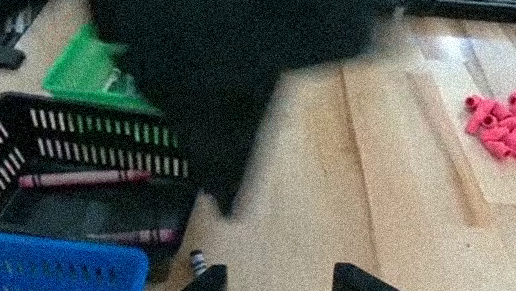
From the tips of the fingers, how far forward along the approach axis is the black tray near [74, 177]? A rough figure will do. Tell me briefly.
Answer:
Estimated 20 centimeters.
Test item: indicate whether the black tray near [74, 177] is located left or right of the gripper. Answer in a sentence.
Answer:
I'd say left.
